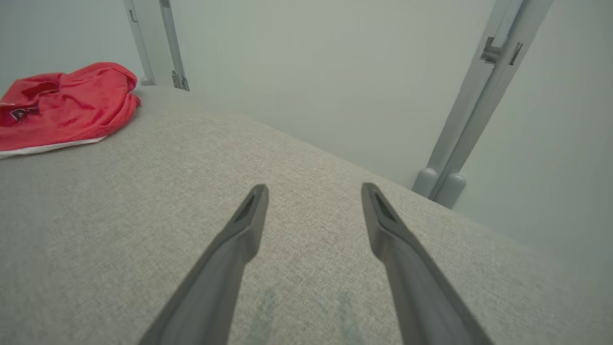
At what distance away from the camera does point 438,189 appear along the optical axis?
53.6 cm

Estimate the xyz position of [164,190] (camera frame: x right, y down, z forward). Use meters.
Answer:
(-0.129, 0.018, 0.214)

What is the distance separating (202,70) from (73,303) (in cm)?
86.6

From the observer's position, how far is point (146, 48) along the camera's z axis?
31.95 inches

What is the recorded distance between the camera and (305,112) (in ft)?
2.12

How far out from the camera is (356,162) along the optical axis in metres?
0.62

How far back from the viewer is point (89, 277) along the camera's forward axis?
0.481ft

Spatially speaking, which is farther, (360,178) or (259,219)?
(360,178)

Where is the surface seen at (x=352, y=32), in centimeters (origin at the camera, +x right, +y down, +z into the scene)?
(9.6, -28.2, 48.0)

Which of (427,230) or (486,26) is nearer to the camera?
(427,230)

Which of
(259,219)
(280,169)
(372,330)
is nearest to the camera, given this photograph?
(259,219)

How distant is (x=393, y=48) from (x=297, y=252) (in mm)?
440

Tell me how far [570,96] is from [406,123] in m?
0.25

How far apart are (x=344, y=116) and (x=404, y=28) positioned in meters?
0.22

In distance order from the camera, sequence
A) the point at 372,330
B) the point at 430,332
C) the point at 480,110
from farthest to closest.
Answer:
the point at 480,110
the point at 372,330
the point at 430,332

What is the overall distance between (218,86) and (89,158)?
651 mm

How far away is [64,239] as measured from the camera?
0.547 ft

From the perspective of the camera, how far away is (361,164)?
61.6cm

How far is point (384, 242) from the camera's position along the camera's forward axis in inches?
3.18

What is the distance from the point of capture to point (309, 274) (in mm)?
159

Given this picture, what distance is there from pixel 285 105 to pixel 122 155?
48.2 centimetres

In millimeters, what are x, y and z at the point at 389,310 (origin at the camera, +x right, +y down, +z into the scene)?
(51, 85, 143)

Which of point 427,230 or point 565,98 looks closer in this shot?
point 427,230
